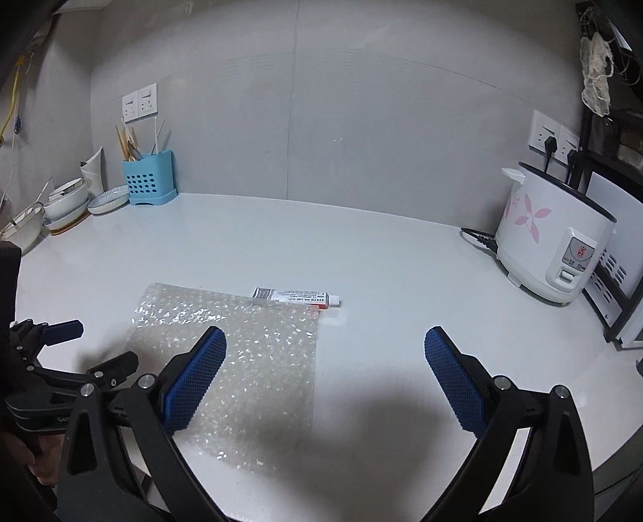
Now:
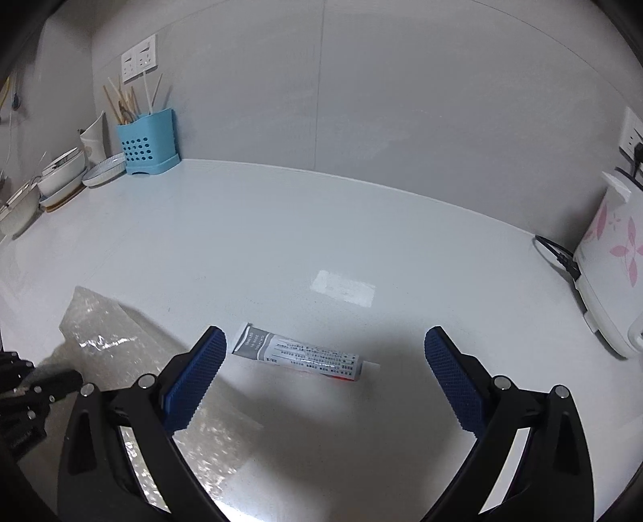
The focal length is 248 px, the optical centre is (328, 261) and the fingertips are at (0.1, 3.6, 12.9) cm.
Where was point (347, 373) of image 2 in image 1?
[320, 300]
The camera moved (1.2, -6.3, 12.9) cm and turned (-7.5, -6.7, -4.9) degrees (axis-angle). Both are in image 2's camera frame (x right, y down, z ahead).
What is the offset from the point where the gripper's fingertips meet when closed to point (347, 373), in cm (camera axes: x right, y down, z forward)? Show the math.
Match in image 1: (320, 300)
Lens distortion: too large to triangulate
Depth ≈ 15.2 cm
Right of the camera ≈ 1.3 cm
Down from the camera ≈ 7.4 cm
Offset = (right, down, depth) − fingertips = (1.3, 7.4, 15.2) − (0.1, 3.6, 12.9) = (1.2, 3.8, 2.3) cm
If I closed now, would that point be between the fingertips? no
